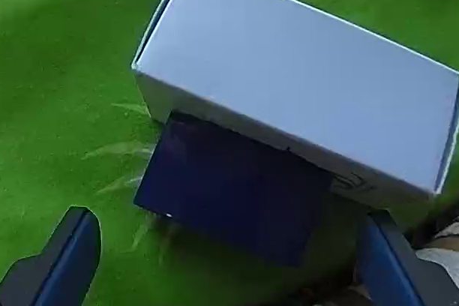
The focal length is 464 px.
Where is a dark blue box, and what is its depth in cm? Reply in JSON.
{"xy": [235, 197], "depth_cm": 11.8}
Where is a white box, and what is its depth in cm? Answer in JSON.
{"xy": [295, 85], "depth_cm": 11.2}
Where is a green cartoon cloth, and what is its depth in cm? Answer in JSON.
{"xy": [10, 40], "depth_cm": 15.2}
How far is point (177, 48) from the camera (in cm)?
11.3
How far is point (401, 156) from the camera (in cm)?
10.7
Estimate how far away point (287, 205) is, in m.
0.12
